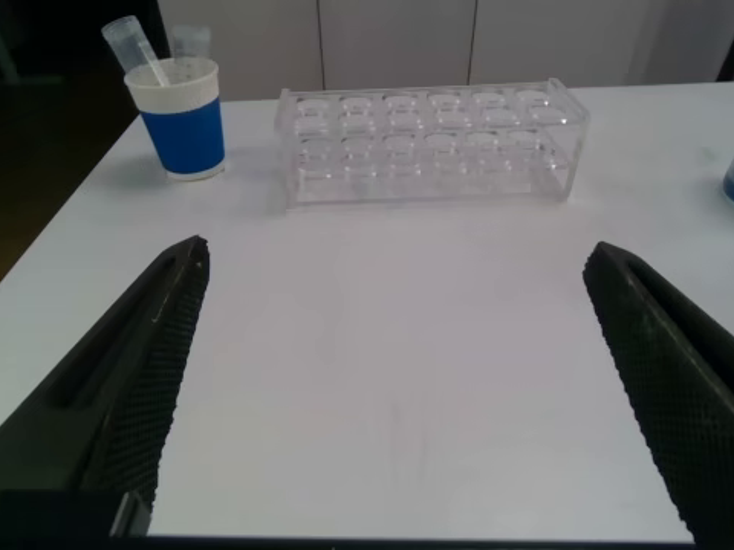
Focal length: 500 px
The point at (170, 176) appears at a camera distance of 45.3 cm.
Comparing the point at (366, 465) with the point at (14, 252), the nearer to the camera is the point at (366, 465).
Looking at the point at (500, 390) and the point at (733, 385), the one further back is the point at (500, 390).
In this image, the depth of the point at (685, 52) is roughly 121.6 cm.
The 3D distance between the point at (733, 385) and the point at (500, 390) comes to 19.8 cm.
